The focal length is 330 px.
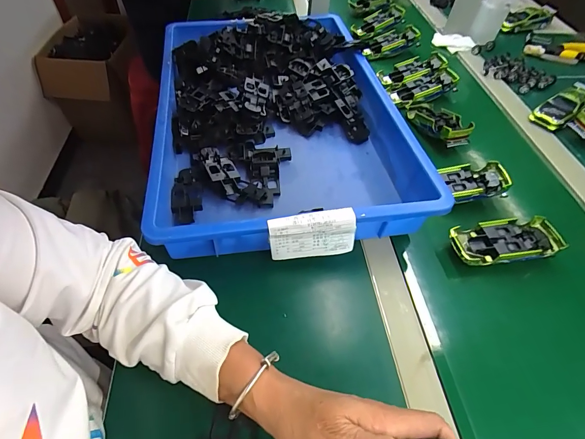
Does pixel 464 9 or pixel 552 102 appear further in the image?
pixel 464 9

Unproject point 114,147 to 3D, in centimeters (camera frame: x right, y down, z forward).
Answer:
(-83.2, -33.6, 147.2)

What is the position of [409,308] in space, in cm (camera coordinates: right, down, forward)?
(13.8, 10.7, 41.2)

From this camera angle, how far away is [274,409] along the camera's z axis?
9.52 inches

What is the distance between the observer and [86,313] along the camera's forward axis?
0.903 feet

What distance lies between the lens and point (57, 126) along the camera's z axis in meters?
1.272

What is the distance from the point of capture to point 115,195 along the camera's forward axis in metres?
1.132

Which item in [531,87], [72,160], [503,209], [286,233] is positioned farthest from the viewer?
[72,160]

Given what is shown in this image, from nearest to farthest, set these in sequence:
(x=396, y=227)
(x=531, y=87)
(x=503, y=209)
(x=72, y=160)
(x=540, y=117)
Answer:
1. (x=396, y=227)
2. (x=503, y=209)
3. (x=540, y=117)
4. (x=531, y=87)
5. (x=72, y=160)

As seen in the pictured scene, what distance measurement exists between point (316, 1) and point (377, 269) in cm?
66.0

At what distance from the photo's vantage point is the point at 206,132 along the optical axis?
0.533 metres

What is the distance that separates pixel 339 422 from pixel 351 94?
524mm

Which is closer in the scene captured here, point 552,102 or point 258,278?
point 258,278

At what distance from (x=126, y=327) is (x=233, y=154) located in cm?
31.8

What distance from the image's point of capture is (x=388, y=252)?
458mm

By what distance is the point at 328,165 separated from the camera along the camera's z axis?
1.764 feet

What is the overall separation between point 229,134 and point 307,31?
0.305 meters

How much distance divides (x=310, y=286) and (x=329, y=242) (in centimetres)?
6.2

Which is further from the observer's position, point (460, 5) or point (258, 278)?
point (460, 5)

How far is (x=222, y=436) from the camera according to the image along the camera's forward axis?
12.18 inches

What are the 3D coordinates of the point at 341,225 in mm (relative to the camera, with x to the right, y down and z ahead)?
(55, 7, 388)

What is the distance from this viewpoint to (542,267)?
2.478 ft

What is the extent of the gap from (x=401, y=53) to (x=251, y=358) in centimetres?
78.0
